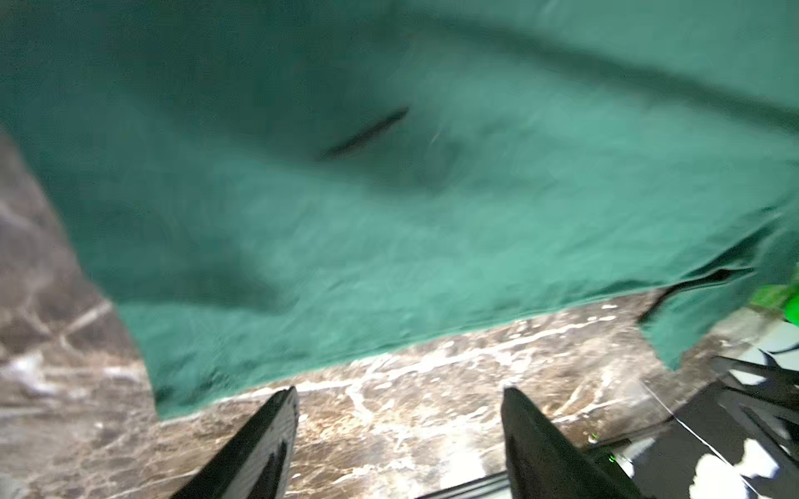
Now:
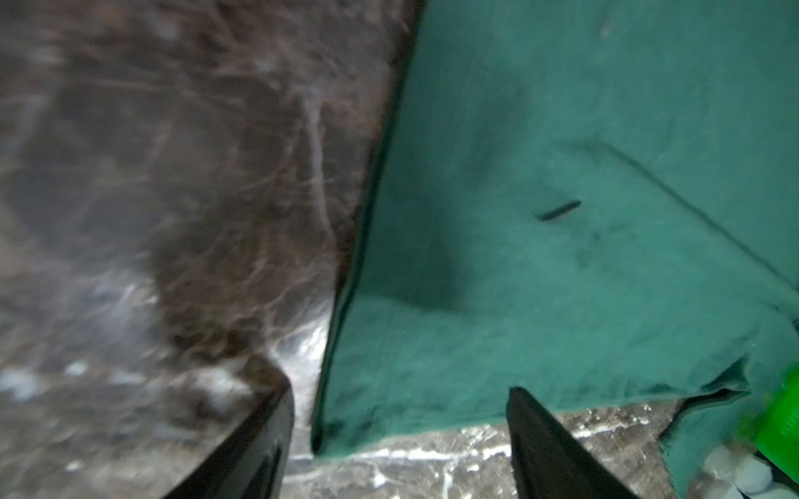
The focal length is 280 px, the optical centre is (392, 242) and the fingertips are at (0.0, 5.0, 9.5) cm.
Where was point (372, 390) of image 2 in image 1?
[204, 356]
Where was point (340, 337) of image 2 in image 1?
[128, 323]
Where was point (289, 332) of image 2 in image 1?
[69, 324]
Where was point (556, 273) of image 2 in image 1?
[400, 206]
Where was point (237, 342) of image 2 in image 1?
[15, 343]
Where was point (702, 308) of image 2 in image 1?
[682, 191]
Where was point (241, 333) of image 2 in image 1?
[11, 337]
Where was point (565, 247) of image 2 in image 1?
[398, 175]
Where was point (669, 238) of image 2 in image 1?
[595, 121]
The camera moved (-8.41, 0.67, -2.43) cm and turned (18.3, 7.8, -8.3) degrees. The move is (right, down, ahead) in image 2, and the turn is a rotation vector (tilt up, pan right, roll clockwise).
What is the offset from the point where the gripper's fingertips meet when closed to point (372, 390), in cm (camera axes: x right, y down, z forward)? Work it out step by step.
In image 1: (204, 356)
Lens distortion: small
Corrected for the turn = (204, 356) rotated by (-18.3, -7.8, 8.3) degrees = (63, 461)
Parallax in x = 63 − 372 = -309 px
Pixels from centre = 63 − 392 = -329 px
Depth = (focal length × move right − pixels from centre × move ahead) / parallax = (280 × (-8.41) − (-329) × (-2.43)) / (-309) = (-2354.8 − 799.47) / (-309) = -3154.27 / (-309) = 10.2 cm
Right of the camera ≈ -0.7 cm
Down from the camera ≈ 5.1 cm
From the fingertips = (right, down, depth) − fingertips = (-0.7, 5.1, 10.2) − (0.0, 5.0, 9.5) = (-0.7, 0.1, 0.7) cm
Is that point where the fingertips would close? maybe
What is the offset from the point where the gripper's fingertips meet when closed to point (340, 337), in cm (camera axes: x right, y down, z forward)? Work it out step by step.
In image 1: (128, 323)
Lens distortion: small
Corrected for the turn = (128, 323) rotated by (-18.3, -7.8, 8.3) degrees = (-28, 400)
Parallax in x = -28 − 340 = -368 px
Pixels from centre = -28 − 392 = -420 px
Depth = (focal length × move right − pixels from centre × move ahead) / parallax = (280 × (-8.41) − (-420) × (-2.43)) / (-368) = (-2354.8 − 1020.6) / (-368) = -3375.4 / (-368) = 9.2 cm
Right of the camera ≈ -1.7 cm
Down from the camera ≈ 2.9 cm
From the fingertips = (right, down, depth) − fingertips = (-1.7, 2.9, 9.2) − (0.0, 5.0, 9.5) = (-1.7, -2.1, -0.3) cm
Is that point where the fingertips would close? no
